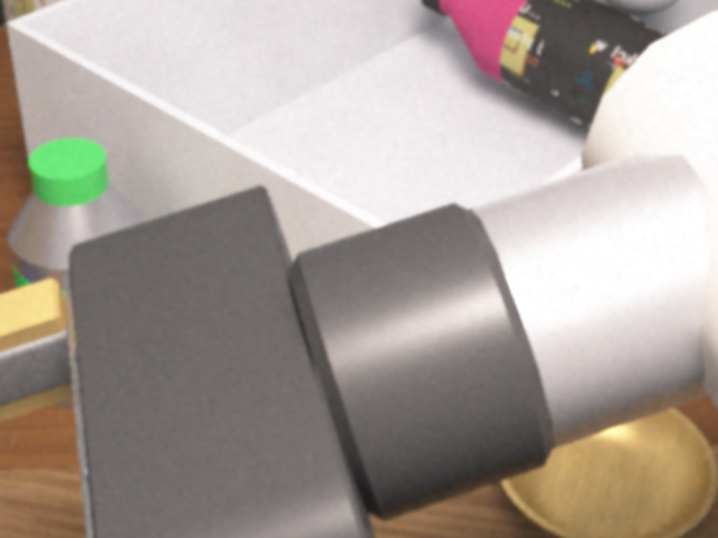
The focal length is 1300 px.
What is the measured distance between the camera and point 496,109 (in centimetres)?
77.4

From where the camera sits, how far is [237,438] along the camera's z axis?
257mm

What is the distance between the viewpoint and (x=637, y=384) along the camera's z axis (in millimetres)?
270

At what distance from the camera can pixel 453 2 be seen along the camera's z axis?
76.0 centimetres
